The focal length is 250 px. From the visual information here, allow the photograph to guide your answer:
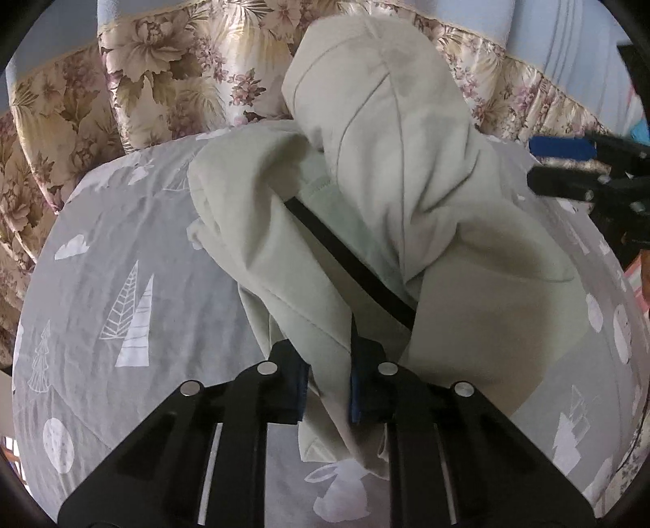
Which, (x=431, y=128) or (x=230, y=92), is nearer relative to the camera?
(x=431, y=128)

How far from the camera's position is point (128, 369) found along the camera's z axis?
0.125 m

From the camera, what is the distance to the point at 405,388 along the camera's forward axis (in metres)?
0.067

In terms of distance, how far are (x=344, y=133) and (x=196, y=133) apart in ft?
1.487

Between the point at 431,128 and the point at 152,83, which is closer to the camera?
the point at 431,128

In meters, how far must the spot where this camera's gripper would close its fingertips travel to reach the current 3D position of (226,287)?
0.087

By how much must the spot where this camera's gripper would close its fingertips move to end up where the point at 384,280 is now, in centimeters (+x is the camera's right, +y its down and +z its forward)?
(3.2, -2.4, -0.1)

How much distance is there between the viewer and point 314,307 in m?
0.094

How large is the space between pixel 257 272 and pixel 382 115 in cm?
9.0

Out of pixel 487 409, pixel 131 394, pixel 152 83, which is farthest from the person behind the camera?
pixel 152 83

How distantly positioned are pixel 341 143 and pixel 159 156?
12.94 inches

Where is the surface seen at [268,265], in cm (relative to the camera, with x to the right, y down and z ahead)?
(-2.3, 0.2, 9.9)

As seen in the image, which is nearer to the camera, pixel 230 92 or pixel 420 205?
pixel 420 205

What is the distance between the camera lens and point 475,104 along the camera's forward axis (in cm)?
41.1

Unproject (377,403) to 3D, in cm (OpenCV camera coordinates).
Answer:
(1.6, 4.4, 6.7)

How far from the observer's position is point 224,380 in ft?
0.442

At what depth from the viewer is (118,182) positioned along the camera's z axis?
255mm

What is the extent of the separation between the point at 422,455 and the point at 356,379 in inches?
1.47

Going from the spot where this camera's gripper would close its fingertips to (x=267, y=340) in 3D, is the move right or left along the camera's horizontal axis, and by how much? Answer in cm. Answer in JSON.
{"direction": "left", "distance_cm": 3.6}

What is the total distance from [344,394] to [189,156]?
34.3 cm

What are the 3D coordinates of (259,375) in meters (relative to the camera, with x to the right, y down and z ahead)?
(-0.021, 0.037, 0.073)

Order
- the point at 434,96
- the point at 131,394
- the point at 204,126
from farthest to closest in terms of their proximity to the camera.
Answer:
the point at 204,126, the point at 131,394, the point at 434,96

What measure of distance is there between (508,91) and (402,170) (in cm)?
68.7

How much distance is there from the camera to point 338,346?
0.089 metres

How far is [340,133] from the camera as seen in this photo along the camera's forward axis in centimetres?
11.2

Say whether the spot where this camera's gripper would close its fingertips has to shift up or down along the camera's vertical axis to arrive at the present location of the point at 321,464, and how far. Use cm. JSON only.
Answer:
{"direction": "down", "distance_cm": 8.2}

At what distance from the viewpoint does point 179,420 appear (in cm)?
4.9
